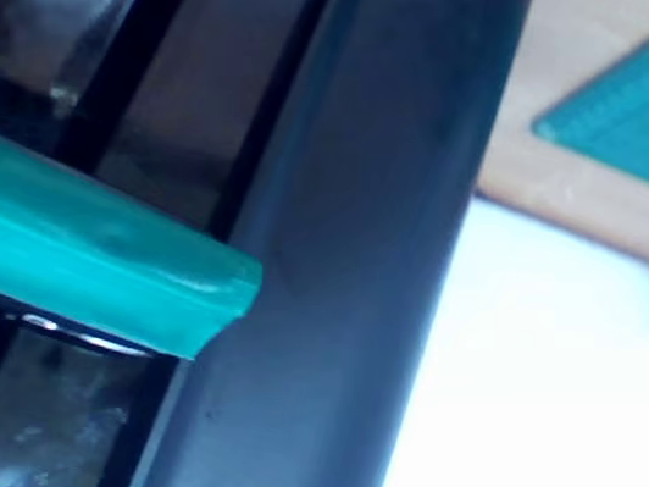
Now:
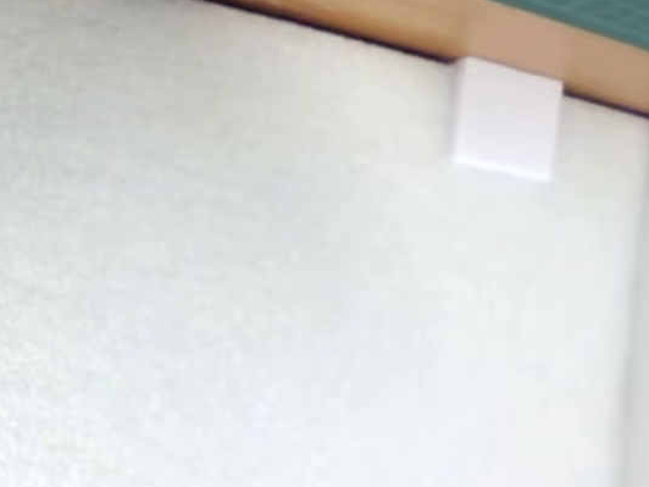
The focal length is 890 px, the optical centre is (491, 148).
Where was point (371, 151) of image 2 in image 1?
[591, 327]
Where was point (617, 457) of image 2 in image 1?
out of view
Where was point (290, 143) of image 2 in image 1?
[533, 312]
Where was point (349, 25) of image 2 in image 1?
[581, 228]
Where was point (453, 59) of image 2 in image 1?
out of view
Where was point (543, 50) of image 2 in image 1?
out of view
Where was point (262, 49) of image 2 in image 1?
[518, 240]
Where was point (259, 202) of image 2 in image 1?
[507, 354]
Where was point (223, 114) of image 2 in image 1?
[488, 284]
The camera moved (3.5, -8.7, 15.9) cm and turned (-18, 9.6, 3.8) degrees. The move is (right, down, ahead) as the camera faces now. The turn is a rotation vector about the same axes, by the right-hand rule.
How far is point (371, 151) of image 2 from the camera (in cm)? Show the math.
Match in image 1: (591, 327)
Lens distortion: small
Corrected for the turn = (591, 327) rotated by (18, -9.6, -3.8) degrees = (442, 42)
Disparity in y = 42 − 151 = -109 px
Pixels from centre = 42 − 148 = -106 px
Depth = (focal length × move down − pixels from centre × move ahead) ÷ disparity = (890 × (-8.7) − (-106) × 15.9) ÷ (-109) = (-7743 − (-1685.4)) ÷ (-109) = -6057.6 ÷ (-109) = 55.6 cm
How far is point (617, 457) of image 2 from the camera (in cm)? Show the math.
Match in image 1: out of view, so can't triangulate
Depth ≈ 61.7 cm
